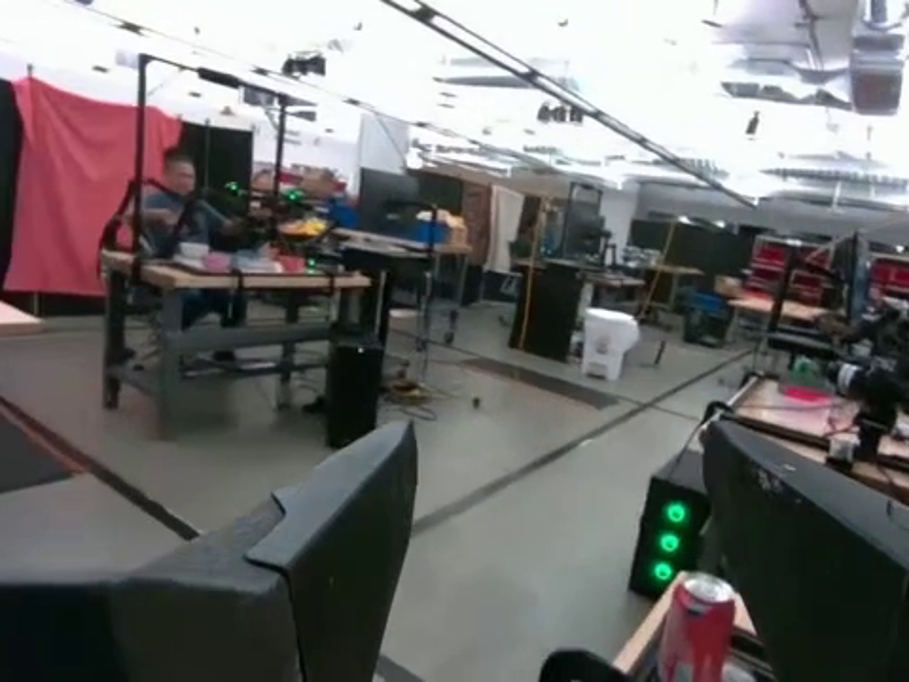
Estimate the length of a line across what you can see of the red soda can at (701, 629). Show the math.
Actual size ~ 6.4 cm
Edges: (665, 625), (729, 633)
Size in pixels = sqrt((729 - 665)**2 + (633 - 625)**2) = 64 px
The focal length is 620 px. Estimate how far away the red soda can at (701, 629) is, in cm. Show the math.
Distance = focal length * actual size / size in pixels = 620 * 6.4 / 64 = 62.0 cm
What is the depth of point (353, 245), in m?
4.064
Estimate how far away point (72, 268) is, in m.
4.635
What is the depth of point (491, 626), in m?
2.075
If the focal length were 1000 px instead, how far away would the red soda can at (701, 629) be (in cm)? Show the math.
Distance = focal length * actual size / size in pixels = 1000 * 6.4 / 64 = 100.0 cm
